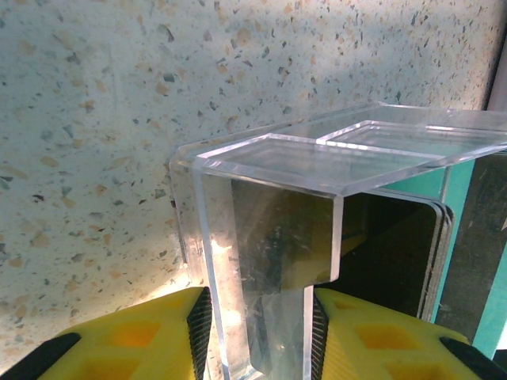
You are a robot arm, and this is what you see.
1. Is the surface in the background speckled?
Yes, it is.
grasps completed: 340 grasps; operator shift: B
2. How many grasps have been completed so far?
340 grasps
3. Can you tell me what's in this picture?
Yellow gripper fingers with black ridged pads are at a clear plastic box-like object on a speckled stone-look surface, with dark and teal items at the right.
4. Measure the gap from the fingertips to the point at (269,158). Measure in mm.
About 43 millimetres straight-line.
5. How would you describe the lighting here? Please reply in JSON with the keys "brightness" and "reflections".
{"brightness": "bright, with some shadowed areas", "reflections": "visible on the clear plastic"}
